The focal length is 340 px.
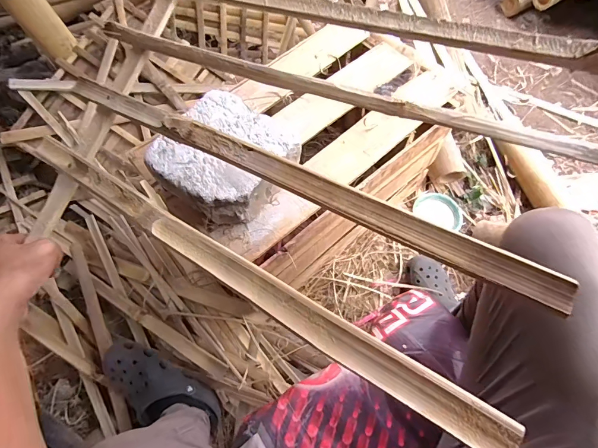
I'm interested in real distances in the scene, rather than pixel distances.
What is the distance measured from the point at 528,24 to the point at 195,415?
1.610m

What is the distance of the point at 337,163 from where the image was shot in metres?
0.651

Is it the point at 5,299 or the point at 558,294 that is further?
the point at 5,299

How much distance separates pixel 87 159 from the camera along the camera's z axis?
37.1 cm

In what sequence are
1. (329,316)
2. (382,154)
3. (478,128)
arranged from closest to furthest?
(329,316) < (478,128) < (382,154)

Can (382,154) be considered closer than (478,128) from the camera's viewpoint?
No

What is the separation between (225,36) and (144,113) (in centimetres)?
92.1

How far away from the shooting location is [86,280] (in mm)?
852

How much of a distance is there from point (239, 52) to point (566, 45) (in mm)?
1091

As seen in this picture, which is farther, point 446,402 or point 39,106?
point 39,106

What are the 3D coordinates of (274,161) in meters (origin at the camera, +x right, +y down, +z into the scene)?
(-0.021, -0.055, 0.299)

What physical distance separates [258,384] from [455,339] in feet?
1.416

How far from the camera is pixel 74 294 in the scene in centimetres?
89.4

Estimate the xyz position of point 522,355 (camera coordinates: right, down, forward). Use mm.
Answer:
(265, 156, 407)

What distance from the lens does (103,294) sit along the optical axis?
845 mm

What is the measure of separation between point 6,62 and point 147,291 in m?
1.027

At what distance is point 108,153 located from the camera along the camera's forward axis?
0.980m

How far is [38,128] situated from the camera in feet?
3.107

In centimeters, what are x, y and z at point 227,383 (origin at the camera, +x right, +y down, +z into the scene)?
(-15.7, 34.9, 74.7)

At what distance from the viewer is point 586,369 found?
1.262 feet

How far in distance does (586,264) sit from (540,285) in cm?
26.3

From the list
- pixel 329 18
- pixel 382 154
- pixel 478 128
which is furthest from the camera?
pixel 382 154

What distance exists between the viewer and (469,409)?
0.196 meters
